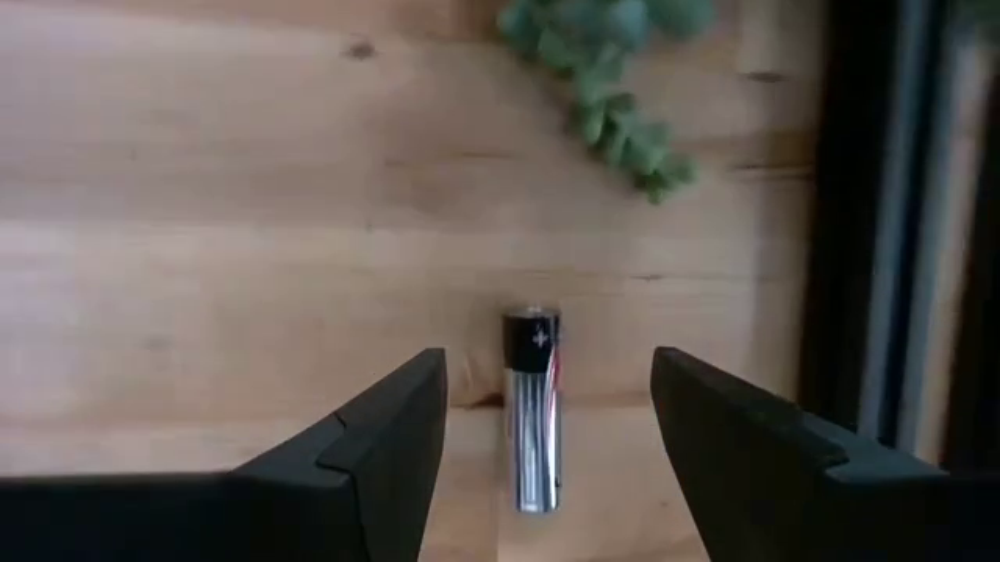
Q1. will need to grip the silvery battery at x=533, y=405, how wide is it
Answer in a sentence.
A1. It's about 1.4 centimeters across.

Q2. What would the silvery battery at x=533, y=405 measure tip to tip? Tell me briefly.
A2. About 5.4 centimeters.

